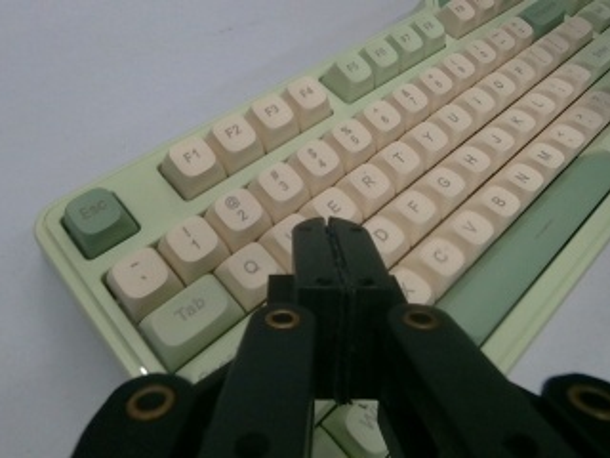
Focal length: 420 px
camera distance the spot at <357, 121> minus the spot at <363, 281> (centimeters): 9.2
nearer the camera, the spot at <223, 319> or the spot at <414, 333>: spot at <414, 333>
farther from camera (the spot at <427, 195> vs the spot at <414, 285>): spot at <427, 195>
